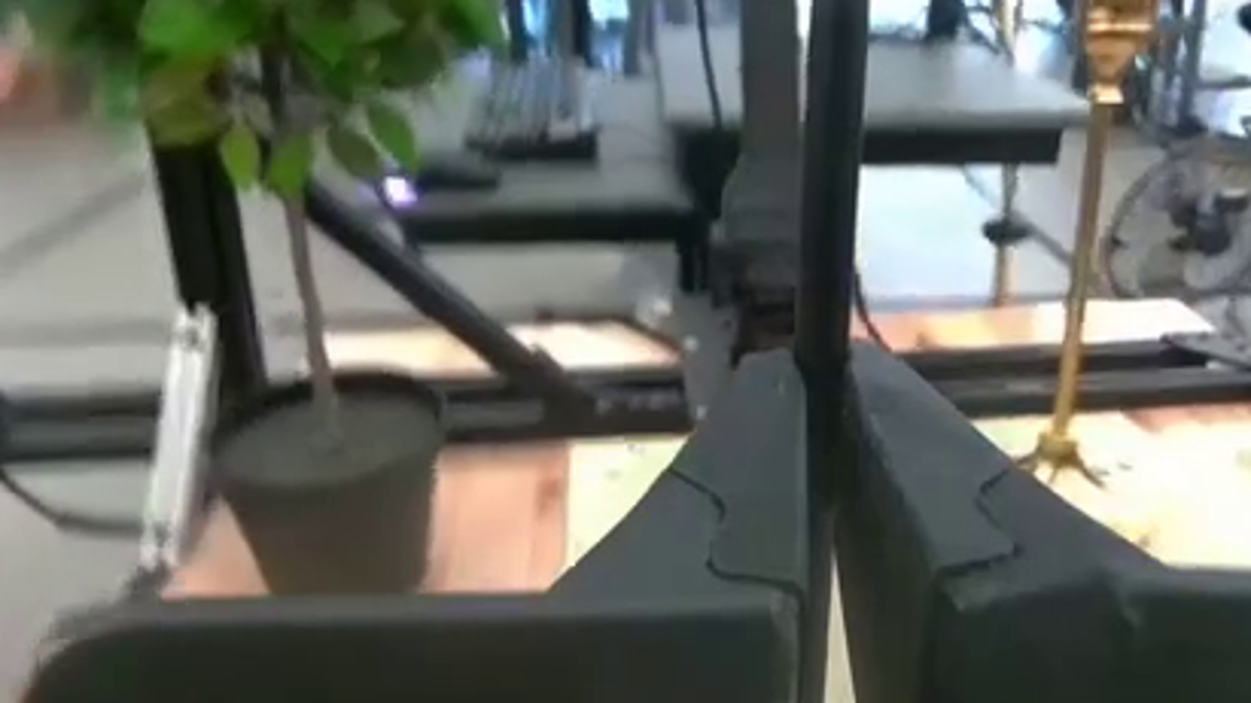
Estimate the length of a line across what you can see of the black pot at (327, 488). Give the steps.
Physical size ≈ 10.1 cm
Edges: (217, 485), (433, 485)
Apparent size = 433 − 217 = 216 px
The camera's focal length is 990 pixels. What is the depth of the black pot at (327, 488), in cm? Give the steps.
Depth = focal length × physical size / apparent size = 990 × 10.1 / 216 = 46.3 cm
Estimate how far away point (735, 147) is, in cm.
94.2
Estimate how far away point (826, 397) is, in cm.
9.0
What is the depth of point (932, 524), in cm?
6.6
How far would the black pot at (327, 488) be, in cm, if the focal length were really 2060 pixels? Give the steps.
Depth = focal length × physical size / apparent size = 2060 × 10.1 / 216 = 96.3 cm
